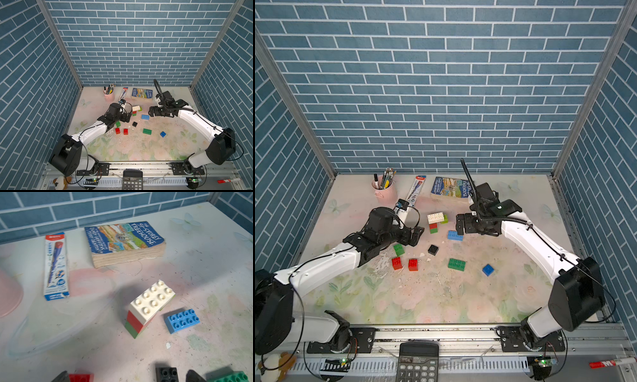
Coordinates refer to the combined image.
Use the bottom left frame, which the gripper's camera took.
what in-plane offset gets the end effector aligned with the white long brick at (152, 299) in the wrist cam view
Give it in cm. right by 3.6, then up by 1.7
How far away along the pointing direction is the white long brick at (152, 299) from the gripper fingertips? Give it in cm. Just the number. 9.1
